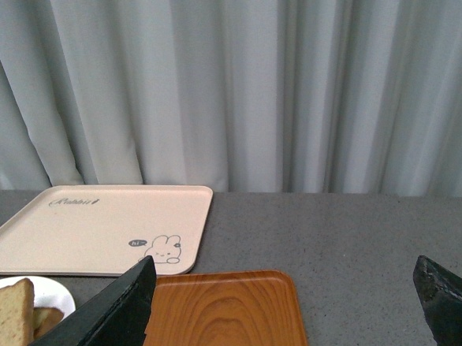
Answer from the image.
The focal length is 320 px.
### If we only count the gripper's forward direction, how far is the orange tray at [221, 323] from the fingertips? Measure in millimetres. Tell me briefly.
Looks like 191 mm.

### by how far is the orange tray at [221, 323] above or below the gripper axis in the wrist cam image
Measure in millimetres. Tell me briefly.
Around 281 mm down, I think.

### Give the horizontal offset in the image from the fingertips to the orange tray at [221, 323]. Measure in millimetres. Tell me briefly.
50 mm left.

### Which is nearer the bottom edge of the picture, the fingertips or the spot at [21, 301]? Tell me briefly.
The spot at [21, 301] is nearer the bottom of the picture than the fingertips.

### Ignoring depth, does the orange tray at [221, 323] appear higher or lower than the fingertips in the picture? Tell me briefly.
The orange tray at [221, 323] is lower in the picture.

